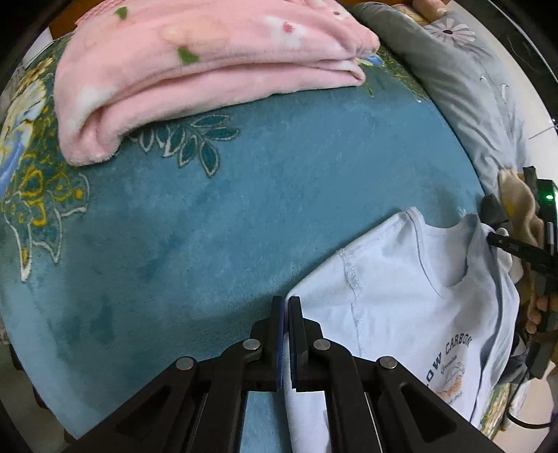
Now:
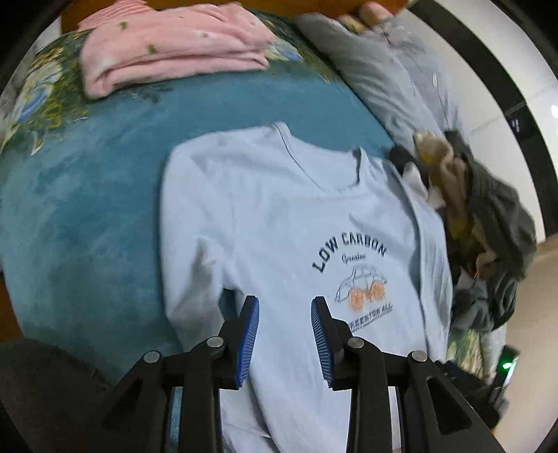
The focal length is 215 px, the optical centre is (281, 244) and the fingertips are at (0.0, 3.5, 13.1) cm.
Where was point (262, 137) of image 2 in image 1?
[396, 239]
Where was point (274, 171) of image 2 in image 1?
[405, 297]
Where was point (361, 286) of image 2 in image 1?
[447, 387]
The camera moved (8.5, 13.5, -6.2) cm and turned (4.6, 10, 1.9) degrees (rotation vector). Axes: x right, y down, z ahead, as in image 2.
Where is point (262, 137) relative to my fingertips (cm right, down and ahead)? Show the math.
In image 1: (396, 239)
Lens distortion: too large to triangulate
Depth ≈ 23.1 cm
Right of the camera ≈ -2.3 cm
Down from the camera ≈ -12.8 cm
From the fingertips = (right, down, depth) − fingertips = (-2.3, -12.8, 23.1) − (0.0, 3.5, 13.1) = (-2.3, -16.3, 10.0) cm
Between the fingers? no
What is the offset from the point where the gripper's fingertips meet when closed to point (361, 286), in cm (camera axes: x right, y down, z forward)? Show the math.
In image 1: (447, 387)
Lens distortion: too large to triangulate
Depth ≈ 23.8 cm
Right of the camera ≈ 9.4 cm
Down from the camera ≈ 4.9 cm
From the fingertips = (right, down, depth) − fingertips = (9.4, 4.9, 23.8) − (0.0, 3.5, 13.1) = (9.4, 1.4, 10.7) cm
Between the fingers? no
